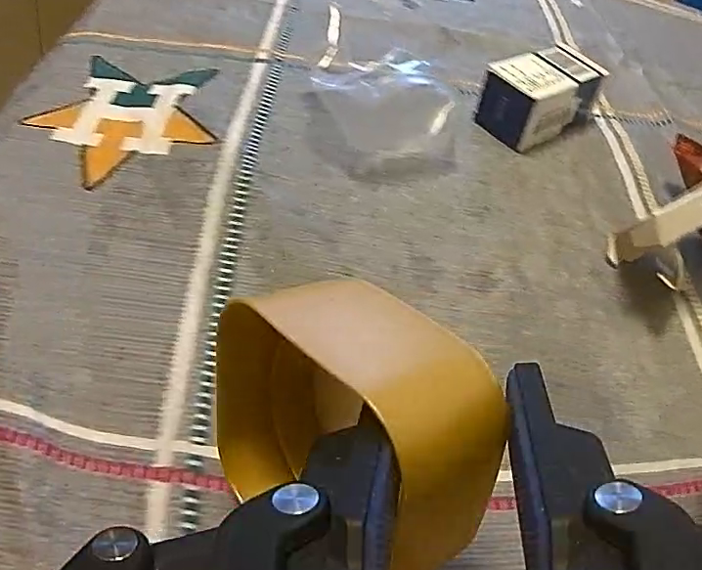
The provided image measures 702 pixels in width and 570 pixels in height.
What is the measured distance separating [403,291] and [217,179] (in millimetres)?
96

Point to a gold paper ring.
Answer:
[355, 378]

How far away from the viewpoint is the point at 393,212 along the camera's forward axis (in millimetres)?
258

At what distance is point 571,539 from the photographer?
0.07 metres

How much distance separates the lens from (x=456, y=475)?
10.6cm

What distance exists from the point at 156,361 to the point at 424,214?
130 mm

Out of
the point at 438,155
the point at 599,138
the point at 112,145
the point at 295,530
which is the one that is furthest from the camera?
the point at 599,138

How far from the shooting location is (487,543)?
6.63 inches

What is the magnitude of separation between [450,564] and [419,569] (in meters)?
0.06

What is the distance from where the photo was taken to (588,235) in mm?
265

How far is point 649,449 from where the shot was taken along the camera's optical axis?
194mm

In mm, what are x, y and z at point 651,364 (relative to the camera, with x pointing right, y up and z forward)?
(119, -34, 219)

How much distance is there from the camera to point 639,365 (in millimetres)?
219

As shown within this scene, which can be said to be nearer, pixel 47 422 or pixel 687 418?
pixel 47 422

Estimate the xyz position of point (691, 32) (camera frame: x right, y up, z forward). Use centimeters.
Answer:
(32.3, 24.2, 47.3)

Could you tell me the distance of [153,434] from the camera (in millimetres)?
179

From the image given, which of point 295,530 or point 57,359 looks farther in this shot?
point 57,359

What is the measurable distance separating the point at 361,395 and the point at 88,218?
17.6 centimetres
